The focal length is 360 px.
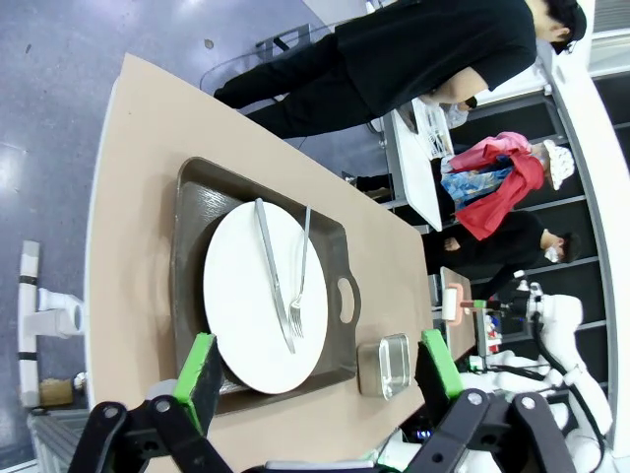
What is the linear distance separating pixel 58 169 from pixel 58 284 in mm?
394

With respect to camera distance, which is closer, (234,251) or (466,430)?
(466,430)

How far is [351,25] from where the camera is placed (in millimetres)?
1110

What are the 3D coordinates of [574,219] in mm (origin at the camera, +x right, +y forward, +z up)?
(3245, 3636, 283)

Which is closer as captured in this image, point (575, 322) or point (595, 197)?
point (575, 322)

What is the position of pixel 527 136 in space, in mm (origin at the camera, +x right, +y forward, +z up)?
(2952, 4211, 1462)

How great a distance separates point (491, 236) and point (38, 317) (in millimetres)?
2234

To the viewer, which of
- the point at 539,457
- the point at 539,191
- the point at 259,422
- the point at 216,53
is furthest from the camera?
the point at 539,191

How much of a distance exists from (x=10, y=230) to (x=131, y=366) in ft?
3.101

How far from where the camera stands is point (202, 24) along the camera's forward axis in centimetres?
174.7

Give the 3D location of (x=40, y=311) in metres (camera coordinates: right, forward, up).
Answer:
(-0.830, 0.845, -0.212)

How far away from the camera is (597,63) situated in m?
3.402

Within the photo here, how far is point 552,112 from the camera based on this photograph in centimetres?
397.2

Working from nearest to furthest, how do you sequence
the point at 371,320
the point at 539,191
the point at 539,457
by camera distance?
the point at 539,457
the point at 371,320
the point at 539,191

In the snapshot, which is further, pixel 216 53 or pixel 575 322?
pixel 216 53

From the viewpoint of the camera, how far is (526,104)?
13.951 feet

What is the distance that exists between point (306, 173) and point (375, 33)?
70.6cm

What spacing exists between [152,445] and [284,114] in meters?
1.292

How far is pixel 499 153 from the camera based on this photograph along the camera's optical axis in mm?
1892

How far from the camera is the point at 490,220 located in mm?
1840

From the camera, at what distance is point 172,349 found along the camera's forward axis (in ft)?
1.132

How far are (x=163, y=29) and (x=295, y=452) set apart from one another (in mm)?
1885

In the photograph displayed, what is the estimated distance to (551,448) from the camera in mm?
69
